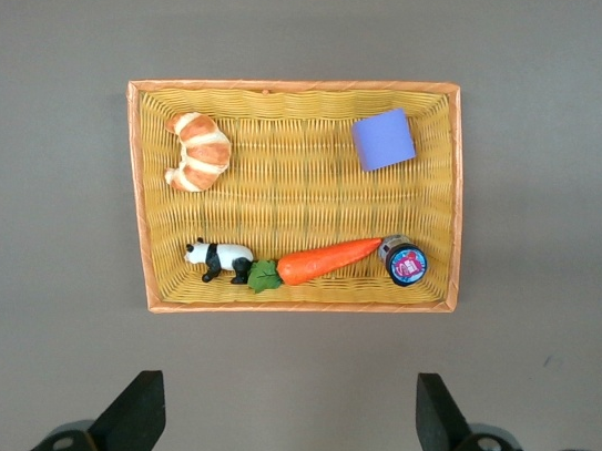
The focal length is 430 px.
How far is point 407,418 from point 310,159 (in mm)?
409

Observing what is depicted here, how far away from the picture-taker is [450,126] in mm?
517

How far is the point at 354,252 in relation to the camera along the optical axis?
571 mm

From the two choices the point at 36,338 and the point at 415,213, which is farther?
the point at 36,338

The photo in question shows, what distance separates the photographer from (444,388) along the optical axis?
0.134m

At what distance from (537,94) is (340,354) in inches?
17.66

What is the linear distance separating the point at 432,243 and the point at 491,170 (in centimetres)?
13.2

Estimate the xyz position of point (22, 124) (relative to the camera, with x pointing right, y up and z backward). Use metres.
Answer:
(-0.368, 0.133, -0.583)

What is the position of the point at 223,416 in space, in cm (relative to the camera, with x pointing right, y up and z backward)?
(-11.5, -28.4, -63.4)

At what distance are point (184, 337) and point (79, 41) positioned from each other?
1.375ft

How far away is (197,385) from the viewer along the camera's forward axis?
62.8cm

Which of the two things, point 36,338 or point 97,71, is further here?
point 36,338

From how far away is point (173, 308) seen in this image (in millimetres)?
547

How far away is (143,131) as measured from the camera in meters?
0.531

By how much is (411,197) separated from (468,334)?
21.9cm

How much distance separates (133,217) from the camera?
0.597 m

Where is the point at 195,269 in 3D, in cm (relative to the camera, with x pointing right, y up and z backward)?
(-14.3, -6.0, -58.8)

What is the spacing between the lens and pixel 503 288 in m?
0.601

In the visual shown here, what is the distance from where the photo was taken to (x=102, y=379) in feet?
2.064

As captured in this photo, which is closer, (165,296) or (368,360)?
(165,296)

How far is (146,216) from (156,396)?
1.397 feet
